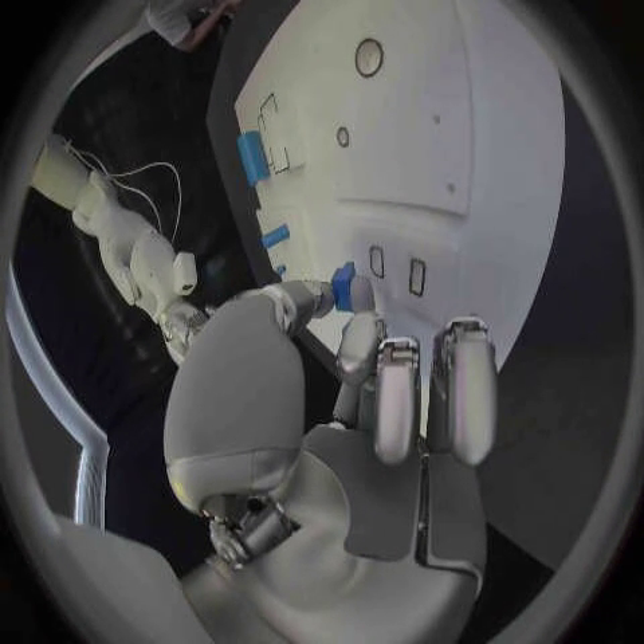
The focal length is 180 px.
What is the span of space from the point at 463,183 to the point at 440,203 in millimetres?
17

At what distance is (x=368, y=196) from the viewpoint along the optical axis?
123 mm

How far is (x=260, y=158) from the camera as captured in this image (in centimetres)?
21.2

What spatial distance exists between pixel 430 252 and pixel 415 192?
1.31 inches

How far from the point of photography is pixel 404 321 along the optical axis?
0.16m

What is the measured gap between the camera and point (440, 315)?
0.12m

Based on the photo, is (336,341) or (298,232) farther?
(336,341)

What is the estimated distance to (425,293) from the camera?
0.12 m

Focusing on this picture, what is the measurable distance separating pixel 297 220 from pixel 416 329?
0.585 ft

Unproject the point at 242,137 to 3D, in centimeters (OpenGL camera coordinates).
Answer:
(-11.5, 20.6, -18.9)

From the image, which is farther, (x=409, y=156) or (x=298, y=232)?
(x=298, y=232)

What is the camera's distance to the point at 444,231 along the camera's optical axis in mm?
94

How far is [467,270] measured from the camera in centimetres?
9.2

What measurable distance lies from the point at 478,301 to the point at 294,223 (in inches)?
8.64

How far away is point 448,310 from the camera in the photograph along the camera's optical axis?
0.11 meters

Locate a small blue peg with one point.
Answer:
[344,285]

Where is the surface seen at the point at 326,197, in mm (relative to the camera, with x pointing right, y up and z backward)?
(2, 97, -164)

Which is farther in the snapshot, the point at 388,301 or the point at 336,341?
the point at 336,341
